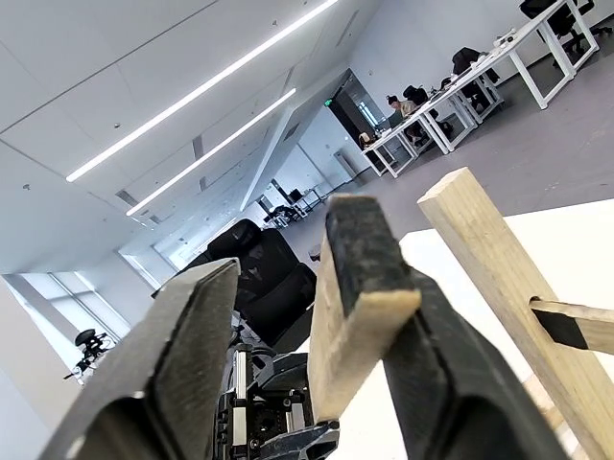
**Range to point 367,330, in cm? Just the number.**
6.4

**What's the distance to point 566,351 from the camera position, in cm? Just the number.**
18.0

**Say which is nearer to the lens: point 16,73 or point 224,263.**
point 224,263

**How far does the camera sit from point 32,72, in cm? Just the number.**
178.4

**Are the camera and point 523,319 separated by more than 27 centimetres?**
No

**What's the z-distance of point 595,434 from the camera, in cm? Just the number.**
17.8

